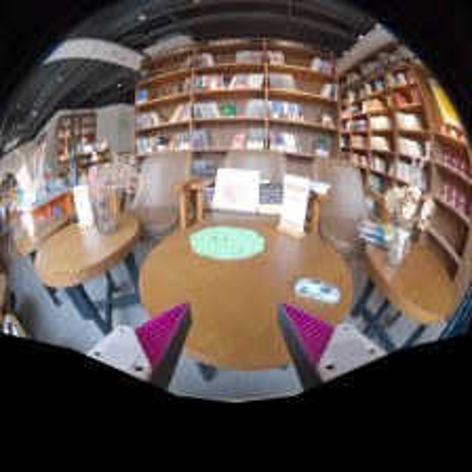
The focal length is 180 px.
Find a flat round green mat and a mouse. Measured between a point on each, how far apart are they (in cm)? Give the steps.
Flat round green mat: pixel (228, 243), depth ~ 61.5 cm
Mouse: pixel (317, 289), depth ~ 39.5 cm
Difference in the image plane ~ 24.0 cm
Depth difference = 61.5 - 39.5 = 22.0 cm
Straight-line distance = sqrt(difference in the image plane**2 + depth difference**2) = sqrt(24.0**2 + 22.0**2) = 32.6 cm
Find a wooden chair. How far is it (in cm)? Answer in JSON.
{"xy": [199, 203], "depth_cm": 111.8}
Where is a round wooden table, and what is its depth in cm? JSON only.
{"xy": [222, 296], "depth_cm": 40.1}
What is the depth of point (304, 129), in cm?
194.9
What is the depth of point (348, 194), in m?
1.157
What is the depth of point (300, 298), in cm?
39.3
